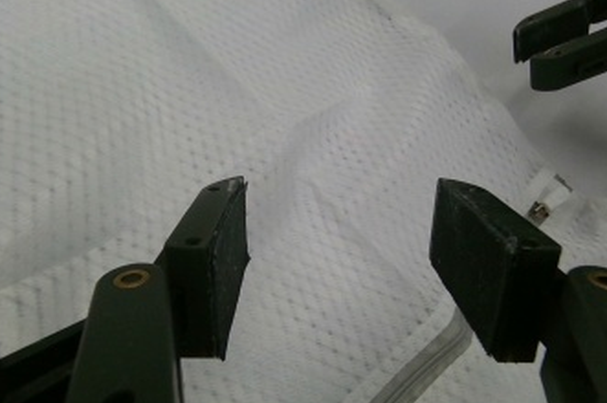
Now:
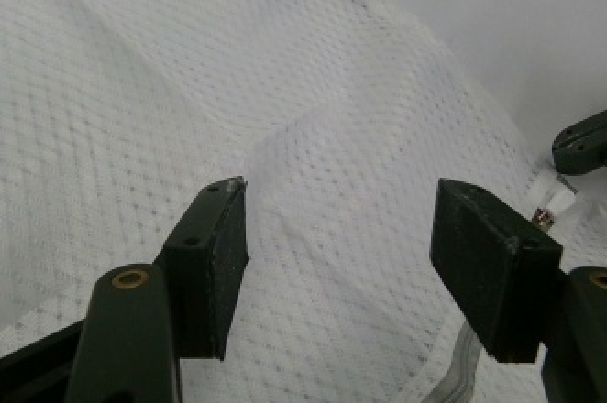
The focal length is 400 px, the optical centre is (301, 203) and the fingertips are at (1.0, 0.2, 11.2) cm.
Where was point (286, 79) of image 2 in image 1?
[321, 74]
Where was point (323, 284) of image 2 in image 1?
[346, 244]
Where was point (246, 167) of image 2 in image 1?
[288, 141]
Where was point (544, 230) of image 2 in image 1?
[540, 224]
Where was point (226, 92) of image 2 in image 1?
[270, 81]
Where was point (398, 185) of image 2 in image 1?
[414, 168]
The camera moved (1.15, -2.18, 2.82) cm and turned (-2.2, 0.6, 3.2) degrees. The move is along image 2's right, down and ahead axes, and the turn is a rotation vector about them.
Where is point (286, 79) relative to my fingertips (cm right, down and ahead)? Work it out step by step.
Match in image 1: (321, 74)
Lens distortion: small
Without the rotation = (321, 74) rotated by (2.2, -0.6, -3.2) degrees = (309, 56)
Shift in x = 309 - 286 = 23 px
Pixels from centre = 309 - 301 = 8 px
Depth = (focal length × move right - pixels from centre × move ahead) / shift = (400 × 1.15 - 8 × 2.82) / 23 = (460 - 22.56) / 23 = 437.44 / 23 = 19.0 cm
Right of the camera = (x - centre x) × depth / focal length = (286 - 301) × 19.0 / 400 = -0.7 cm
Down from the camera = (y - centre y) × depth / focal length = (79 - 203) × 19.0 / 400 = -5.9 cm
Offset = (right, down, depth) - fingertips = (-0.7, -5.9, 19.0) - (1.0, 0.2, 11.2) = (-1.7, -6.1, 7.8) cm
If I closed now, would that point be between the fingertips? no
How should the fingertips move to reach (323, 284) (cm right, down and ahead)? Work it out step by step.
Match in image 1: (346, 244)
Lens distortion: small
Without the rotation = (346, 244) rotated by (2.2, -0.6, -3.2) degrees = (343, 226)
Shift in y = 226 - 284 = -58 px
Pixels from centre = 226 - 203 = 23 px
Depth = (focal length × move down - pixels from centre × move ahead) / shift = (400 × (-2.18) - 23 × 2.82) / (-58) = (-872 - 64.86) / (-58) = -936.86 / (-58) = 16.2 cm
Right of the camera = (x - centre x) × depth / focal length = (323 - 301) × 16.2 / 400 = 0.9 cm
Down from the camera = (y - centre y) × depth / focal length = (284 - 203) × 16.2 / 400 = 3.3 cm
Offset = (right, down, depth) - fingertips = (0.9, 3.3, 16.2) - (1.0, 0.2, 11.2) = (-0.1, 3.1, 5.0) cm
If I closed now, would that point be between the fingertips? no
